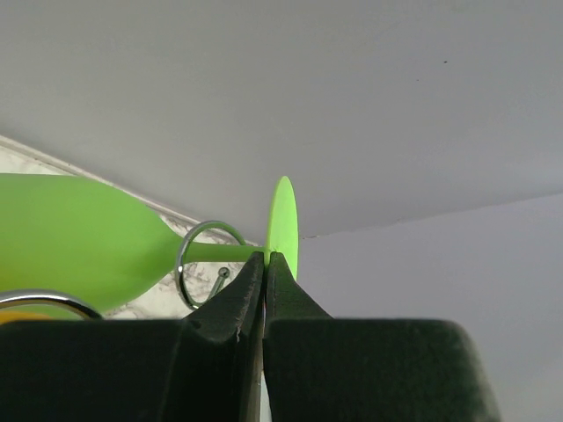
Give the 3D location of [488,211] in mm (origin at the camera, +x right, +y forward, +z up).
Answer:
(502, 840, 9)

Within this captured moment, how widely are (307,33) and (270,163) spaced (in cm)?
25.1

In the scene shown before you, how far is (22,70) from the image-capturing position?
0.321 metres

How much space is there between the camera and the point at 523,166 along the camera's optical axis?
0.610m

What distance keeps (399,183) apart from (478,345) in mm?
448

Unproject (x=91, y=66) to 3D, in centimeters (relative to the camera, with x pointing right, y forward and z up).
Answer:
(-18.3, 32.2, 14.1)

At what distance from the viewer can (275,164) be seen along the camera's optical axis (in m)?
0.541

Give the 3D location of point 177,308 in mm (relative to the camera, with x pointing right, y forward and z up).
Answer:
(-198, 636, -172)

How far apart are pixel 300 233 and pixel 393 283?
0.280m

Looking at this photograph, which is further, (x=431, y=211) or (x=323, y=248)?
(x=323, y=248)

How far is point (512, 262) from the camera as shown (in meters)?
0.795

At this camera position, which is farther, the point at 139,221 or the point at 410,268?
the point at 410,268

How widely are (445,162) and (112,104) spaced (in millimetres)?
497

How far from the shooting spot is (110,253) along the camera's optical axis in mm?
138

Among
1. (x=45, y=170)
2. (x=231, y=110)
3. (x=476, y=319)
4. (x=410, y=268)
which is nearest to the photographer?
(x=231, y=110)

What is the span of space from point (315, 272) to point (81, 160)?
0.671m

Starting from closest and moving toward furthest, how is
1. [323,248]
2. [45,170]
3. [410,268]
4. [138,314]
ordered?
[45,170]
[138,314]
[410,268]
[323,248]

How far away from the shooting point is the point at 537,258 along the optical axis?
77.6 centimetres

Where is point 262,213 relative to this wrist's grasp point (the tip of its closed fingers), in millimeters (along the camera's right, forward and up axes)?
(-42, 618, 23)

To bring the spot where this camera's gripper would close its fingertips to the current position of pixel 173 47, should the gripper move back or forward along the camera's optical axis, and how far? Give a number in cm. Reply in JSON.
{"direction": "forward", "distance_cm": 15.7}

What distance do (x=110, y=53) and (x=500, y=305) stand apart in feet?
2.894

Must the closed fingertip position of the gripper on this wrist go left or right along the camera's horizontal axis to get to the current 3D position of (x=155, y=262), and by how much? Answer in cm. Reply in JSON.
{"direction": "left", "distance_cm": 5.0}

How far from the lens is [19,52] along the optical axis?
0.301 meters

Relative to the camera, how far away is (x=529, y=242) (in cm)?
79.1

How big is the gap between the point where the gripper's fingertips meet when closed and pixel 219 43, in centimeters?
23.9

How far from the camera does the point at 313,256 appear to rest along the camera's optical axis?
1.000 m
